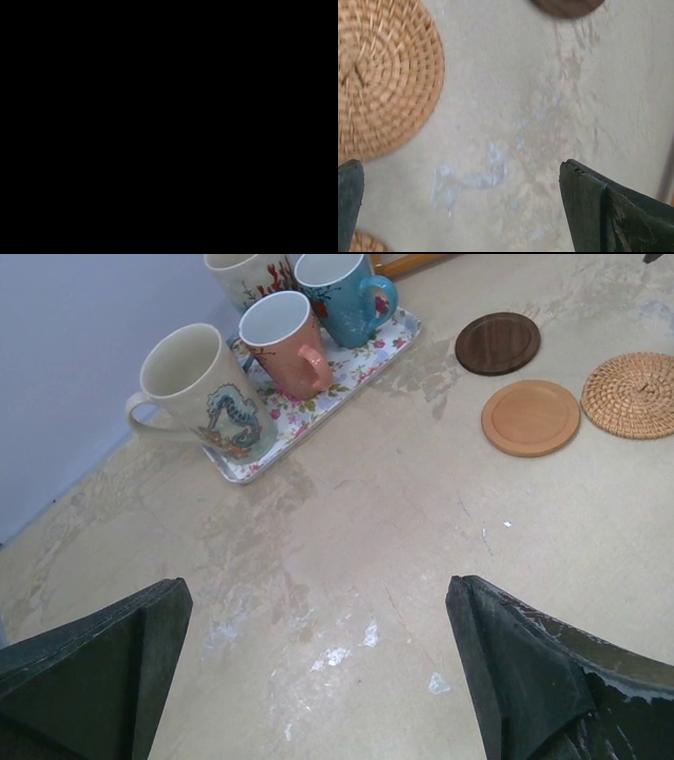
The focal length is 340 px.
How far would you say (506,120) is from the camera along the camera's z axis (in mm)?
223

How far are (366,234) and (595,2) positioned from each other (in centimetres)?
20.9

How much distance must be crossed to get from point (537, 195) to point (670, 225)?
181 mm

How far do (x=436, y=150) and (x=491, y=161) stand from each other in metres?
0.04

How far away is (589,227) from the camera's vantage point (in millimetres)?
120

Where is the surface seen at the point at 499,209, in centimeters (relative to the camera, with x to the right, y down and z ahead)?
(-0.5, 6.0, 23.9)

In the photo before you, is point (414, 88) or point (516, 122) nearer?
point (414, 88)

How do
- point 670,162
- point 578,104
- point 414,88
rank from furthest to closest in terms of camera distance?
point 670,162, point 578,104, point 414,88

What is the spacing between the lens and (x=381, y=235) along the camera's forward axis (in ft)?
0.63

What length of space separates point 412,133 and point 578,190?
0.322ft

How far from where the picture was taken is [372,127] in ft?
0.56

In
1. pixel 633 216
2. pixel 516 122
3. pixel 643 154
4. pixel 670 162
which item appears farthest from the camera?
pixel 670 162

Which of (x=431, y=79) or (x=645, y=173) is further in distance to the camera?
(x=645, y=173)

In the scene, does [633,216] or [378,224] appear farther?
[378,224]

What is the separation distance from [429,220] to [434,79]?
0.295 feet

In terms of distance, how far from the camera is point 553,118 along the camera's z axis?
0.808ft

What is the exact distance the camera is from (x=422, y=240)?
209mm

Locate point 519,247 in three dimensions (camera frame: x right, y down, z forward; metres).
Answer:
(0.009, 0.094, 0.260)

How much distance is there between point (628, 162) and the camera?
309 millimetres

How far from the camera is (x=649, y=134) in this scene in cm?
31.7

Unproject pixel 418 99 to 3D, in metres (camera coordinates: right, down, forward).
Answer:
(-0.049, -0.015, 0.182)

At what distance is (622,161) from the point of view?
0.30 metres

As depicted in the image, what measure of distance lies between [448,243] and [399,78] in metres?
0.12
